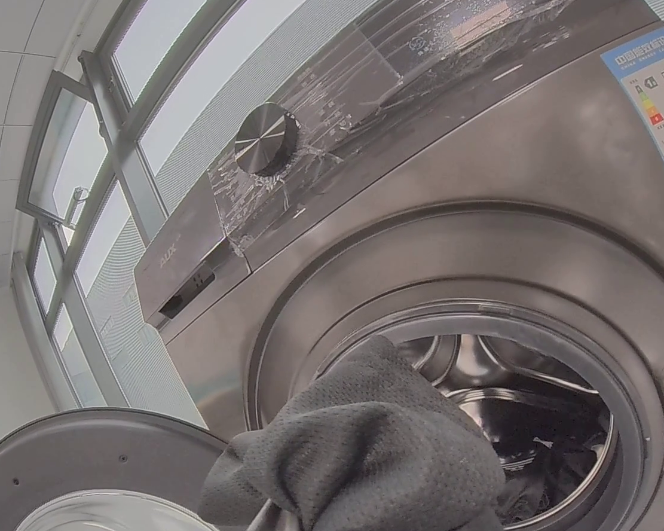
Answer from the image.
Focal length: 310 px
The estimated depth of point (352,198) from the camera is two hundred twenty-five millimetres.
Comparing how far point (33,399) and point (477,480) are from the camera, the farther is point (33,399).
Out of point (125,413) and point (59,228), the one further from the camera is point (59,228).
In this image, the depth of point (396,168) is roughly two hundred eight millimetres.
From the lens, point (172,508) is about two hundred twenty-six millimetres away.
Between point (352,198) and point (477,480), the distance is one hundred ninety-three millimetres.
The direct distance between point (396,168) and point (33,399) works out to four thousand one hundred forty-two millimetres.
